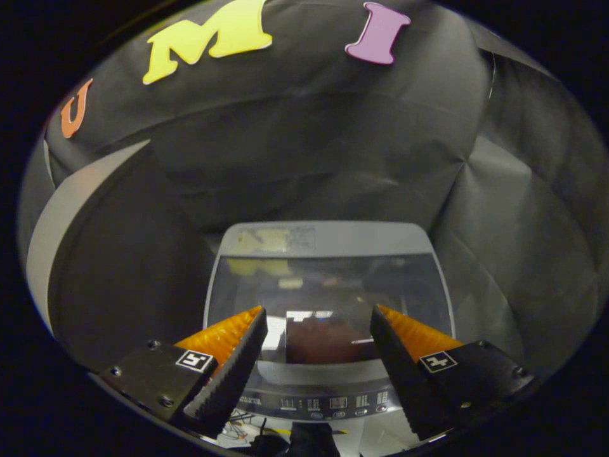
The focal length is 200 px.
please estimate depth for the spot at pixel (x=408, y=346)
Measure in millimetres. Approximately 82 mm.
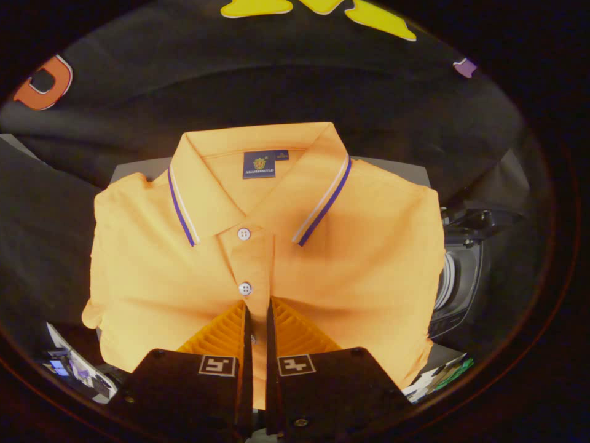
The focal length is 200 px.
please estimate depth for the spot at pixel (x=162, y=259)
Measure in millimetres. Approximately 136 mm.
